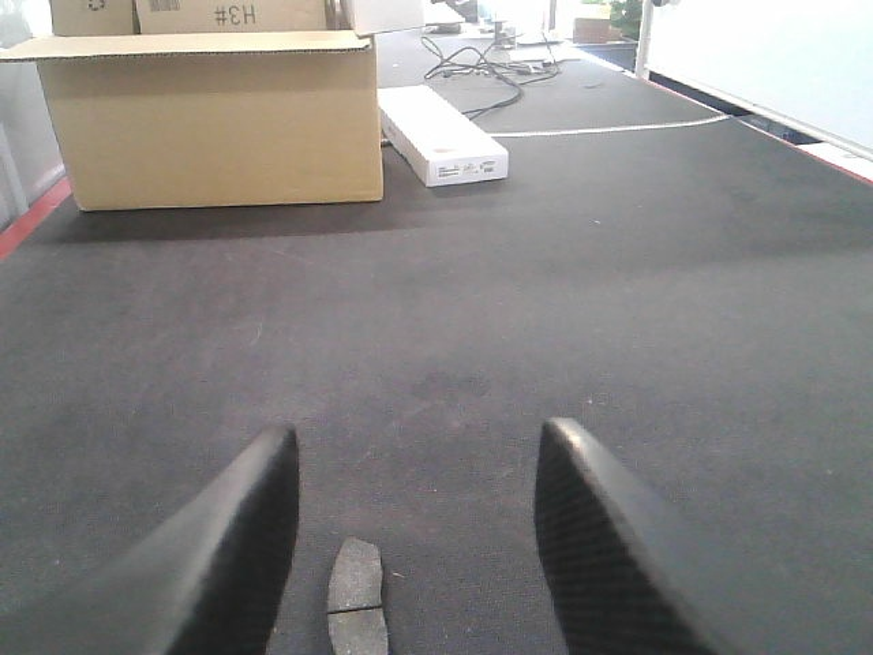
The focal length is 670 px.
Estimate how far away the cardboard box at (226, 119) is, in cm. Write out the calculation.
Real size ≈ 44.3 cm
Endpoints: (53, 123), (378, 117)
Size in the image = √((378 - 53)² + (123 - 117)²) = 325 px
Depth = focal length · real size / size in the image = 670 · 44.3 / 325 = 91.3 cm
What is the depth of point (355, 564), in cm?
41.8
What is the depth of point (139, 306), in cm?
74.7
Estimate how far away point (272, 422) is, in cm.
55.9
